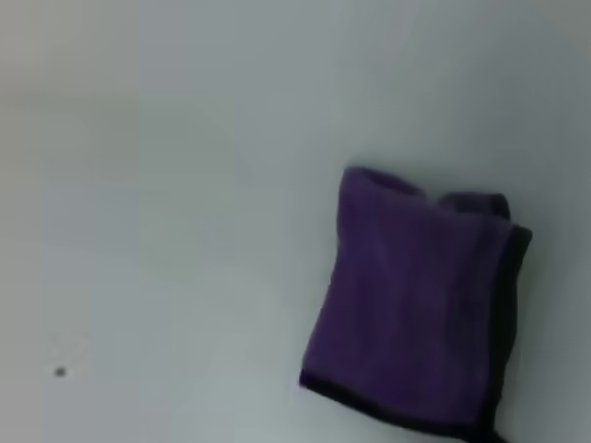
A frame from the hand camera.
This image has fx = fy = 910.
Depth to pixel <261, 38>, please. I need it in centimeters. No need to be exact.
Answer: 45 centimeters, roughly.
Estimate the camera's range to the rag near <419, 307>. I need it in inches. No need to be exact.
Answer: Looks like 17 inches.
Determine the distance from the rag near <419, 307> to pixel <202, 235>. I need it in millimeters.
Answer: It's about 114 millimeters.
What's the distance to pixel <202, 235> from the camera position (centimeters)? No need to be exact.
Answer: About 46 centimeters from the camera.
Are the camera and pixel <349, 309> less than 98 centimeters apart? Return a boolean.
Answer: True
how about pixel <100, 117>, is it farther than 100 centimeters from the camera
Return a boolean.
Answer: False
